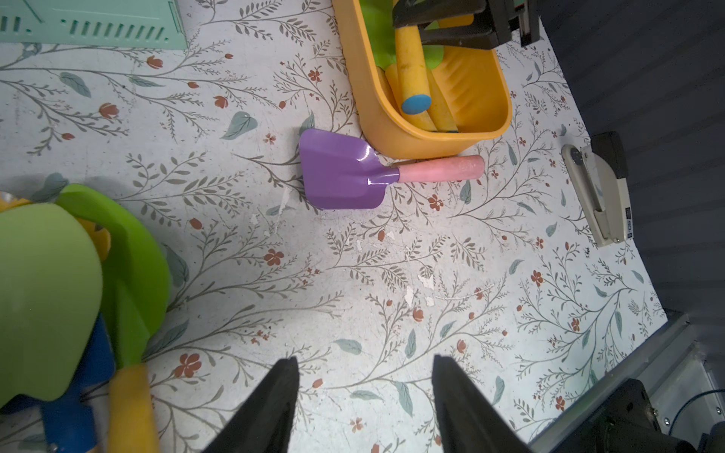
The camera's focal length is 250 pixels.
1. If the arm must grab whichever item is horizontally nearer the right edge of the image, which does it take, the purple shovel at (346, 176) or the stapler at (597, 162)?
The stapler.
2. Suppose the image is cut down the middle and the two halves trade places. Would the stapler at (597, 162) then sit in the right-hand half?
No.
